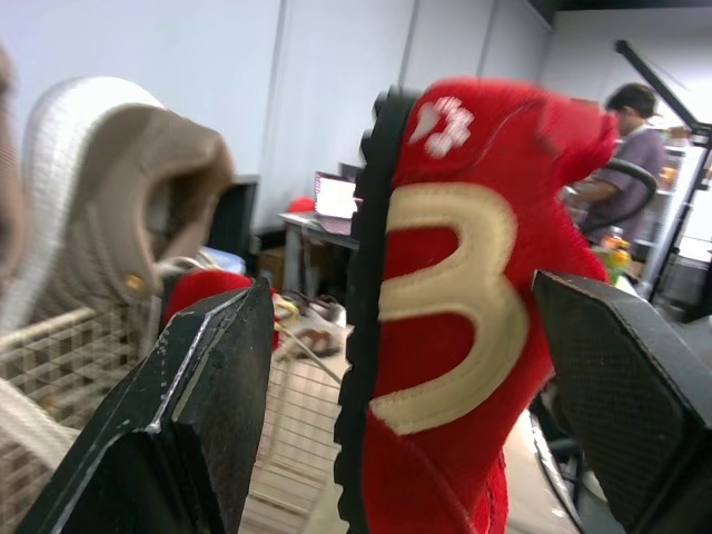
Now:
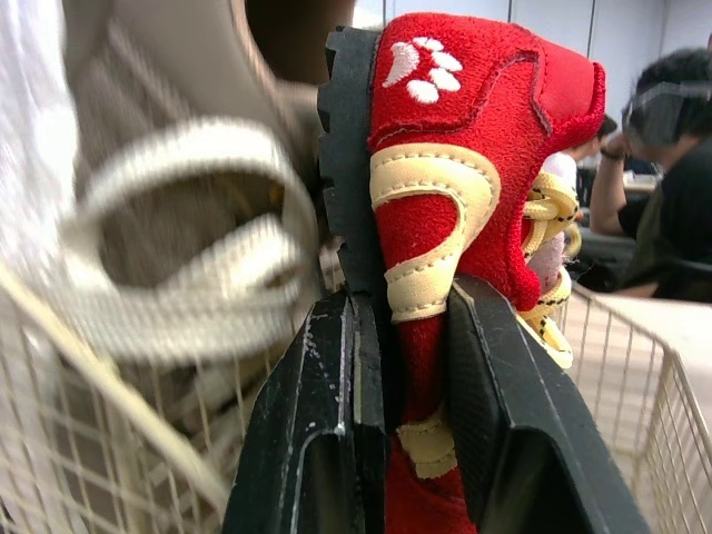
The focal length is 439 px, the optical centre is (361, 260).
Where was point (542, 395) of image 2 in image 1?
on the gripper
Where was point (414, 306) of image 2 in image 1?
moved
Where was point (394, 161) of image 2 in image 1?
moved
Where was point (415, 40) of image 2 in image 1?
moved
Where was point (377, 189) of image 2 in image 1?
moved
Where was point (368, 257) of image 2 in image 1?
moved
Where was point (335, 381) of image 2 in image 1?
on the gripper
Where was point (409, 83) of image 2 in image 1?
moved
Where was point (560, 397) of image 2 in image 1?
on the gripper
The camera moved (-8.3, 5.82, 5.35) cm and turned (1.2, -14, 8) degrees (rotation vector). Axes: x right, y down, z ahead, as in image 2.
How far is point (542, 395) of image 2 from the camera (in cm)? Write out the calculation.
Match in image 1: it moves with the camera, so can't triangulate
Depth by eye ≈ 6.0 cm
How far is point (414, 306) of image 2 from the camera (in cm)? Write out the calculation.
Match in image 1: it moved, so can't triangulate
Depth by eye ≈ 8.0 cm
